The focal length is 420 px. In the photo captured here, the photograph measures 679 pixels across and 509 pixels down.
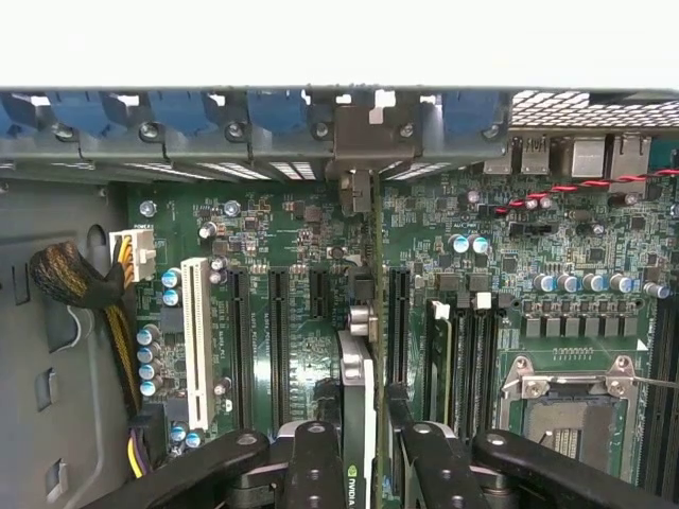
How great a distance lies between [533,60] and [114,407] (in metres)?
0.228

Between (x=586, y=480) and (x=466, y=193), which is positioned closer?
(x=586, y=480)

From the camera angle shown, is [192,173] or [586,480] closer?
[586,480]

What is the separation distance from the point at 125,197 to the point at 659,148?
26.5 cm

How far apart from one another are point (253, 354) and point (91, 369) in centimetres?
7.4

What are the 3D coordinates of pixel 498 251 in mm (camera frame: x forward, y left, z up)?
(215, -82, 4)

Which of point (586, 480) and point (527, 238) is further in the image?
point (527, 238)

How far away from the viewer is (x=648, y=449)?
0.758 feet

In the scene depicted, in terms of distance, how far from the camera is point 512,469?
0.292ft

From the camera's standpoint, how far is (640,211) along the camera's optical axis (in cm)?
21.5

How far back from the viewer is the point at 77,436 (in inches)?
7.01

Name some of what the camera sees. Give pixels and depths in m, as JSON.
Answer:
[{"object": "empty CPU socket", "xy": [573, 391], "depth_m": 0.224}, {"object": "gpu", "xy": [362, 391], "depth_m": 0.138}, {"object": "motherboard", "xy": [308, 319], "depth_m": 0.217}]

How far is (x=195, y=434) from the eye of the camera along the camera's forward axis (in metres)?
0.216

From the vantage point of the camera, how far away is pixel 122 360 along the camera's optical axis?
20.7cm

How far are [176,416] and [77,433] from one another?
49mm

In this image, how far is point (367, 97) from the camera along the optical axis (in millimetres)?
98

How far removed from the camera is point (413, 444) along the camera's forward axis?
96 mm

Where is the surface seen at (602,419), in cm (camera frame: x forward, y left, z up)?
(22.7, -14.5, -8.8)
